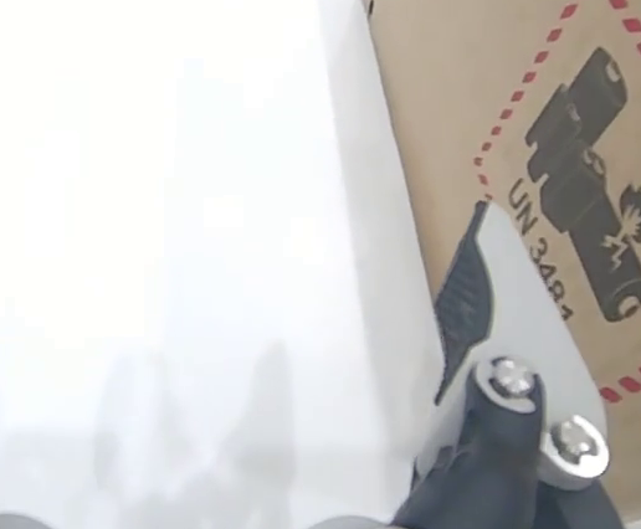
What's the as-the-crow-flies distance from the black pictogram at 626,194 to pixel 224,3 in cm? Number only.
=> 26.6
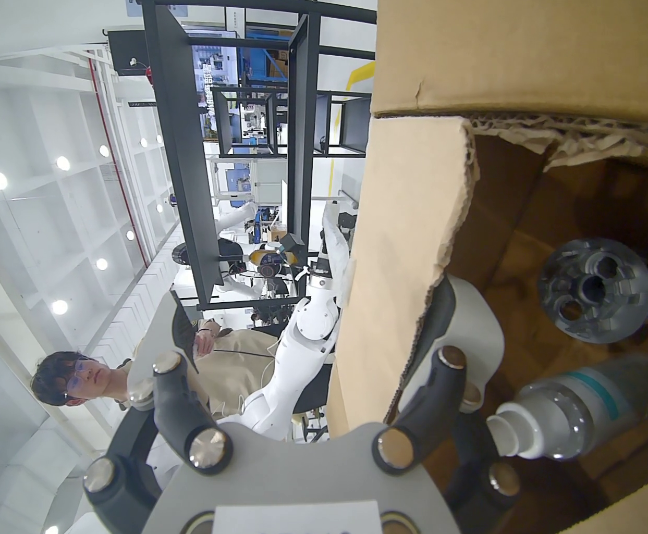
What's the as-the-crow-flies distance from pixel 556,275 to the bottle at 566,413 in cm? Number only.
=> 7.9
